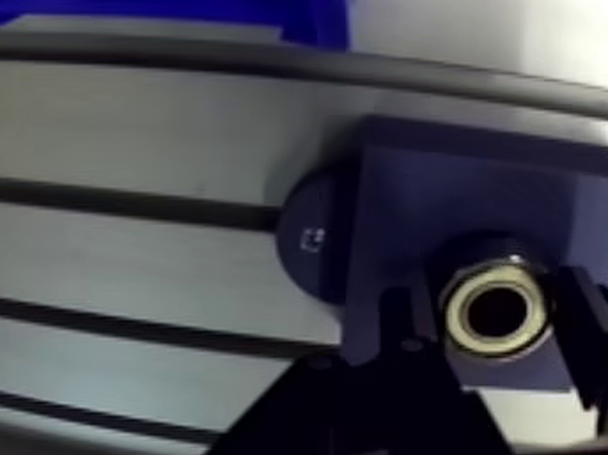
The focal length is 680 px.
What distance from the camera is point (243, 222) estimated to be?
0.711 feet

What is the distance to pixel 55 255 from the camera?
0.226m

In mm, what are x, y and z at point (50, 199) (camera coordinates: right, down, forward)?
(-87, -10, 221)

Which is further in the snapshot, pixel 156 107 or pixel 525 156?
pixel 156 107

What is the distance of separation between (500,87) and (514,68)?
0.010 meters

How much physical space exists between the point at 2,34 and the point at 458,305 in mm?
161

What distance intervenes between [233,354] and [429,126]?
0.354 ft

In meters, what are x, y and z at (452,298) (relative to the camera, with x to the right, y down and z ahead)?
(0.038, 0.018, 0.173)

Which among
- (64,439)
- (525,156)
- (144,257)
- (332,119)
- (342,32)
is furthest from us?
(64,439)

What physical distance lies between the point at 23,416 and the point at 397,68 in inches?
8.32

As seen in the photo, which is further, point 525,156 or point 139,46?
point 139,46

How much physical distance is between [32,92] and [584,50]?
16.4 centimetres

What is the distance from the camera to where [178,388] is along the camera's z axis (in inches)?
9.75

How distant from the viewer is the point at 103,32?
19.2 centimetres

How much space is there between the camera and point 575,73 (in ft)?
0.577

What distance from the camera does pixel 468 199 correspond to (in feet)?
0.563

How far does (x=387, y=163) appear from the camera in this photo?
0.169 m

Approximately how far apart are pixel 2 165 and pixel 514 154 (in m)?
0.161

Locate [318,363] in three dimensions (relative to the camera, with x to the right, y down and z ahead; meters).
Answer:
(0.003, 0.026, 0.129)

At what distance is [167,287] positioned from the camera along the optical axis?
0.226 meters

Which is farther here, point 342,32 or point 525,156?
point 525,156

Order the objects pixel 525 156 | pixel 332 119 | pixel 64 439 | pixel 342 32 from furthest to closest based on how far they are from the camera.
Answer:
1. pixel 64 439
2. pixel 332 119
3. pixel 525 156
4. pixel 342 32

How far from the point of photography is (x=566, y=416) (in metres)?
0.237
